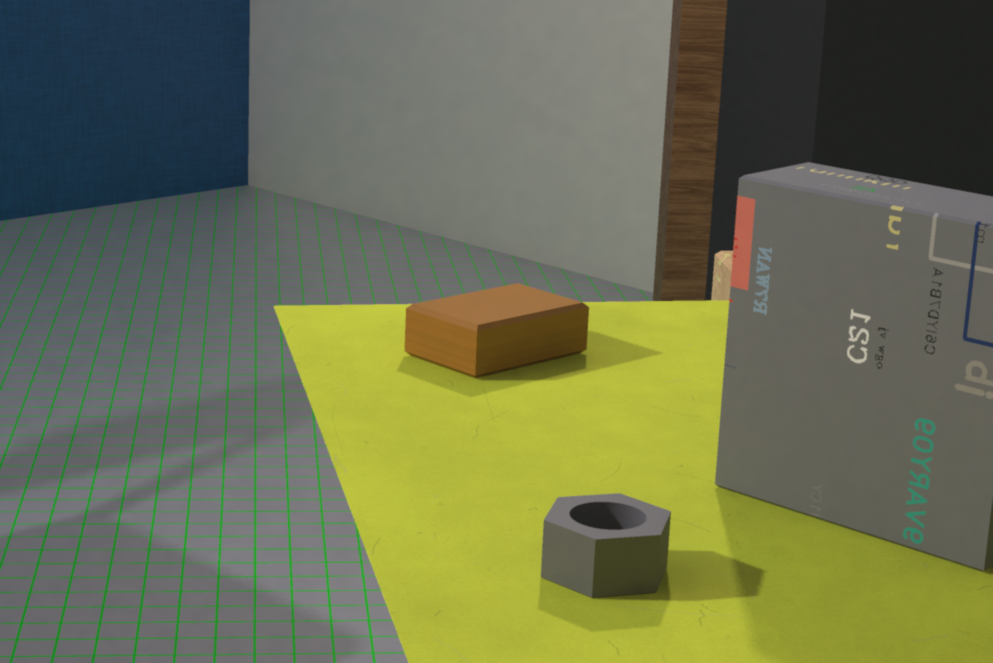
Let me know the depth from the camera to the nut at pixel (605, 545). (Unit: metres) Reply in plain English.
The depth is 0.416m.
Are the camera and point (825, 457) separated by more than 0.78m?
No
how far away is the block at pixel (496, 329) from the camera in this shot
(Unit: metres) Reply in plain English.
Maybe 0.568m.
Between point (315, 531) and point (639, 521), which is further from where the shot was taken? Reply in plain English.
Point (315, 531) is further.
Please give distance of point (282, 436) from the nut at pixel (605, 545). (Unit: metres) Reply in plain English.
Estimated: 2.547m.
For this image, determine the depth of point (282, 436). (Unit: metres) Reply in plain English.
Close to 2.937m.
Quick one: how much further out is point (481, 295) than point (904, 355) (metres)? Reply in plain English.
Point (481, 295) is 0.151m farther back.
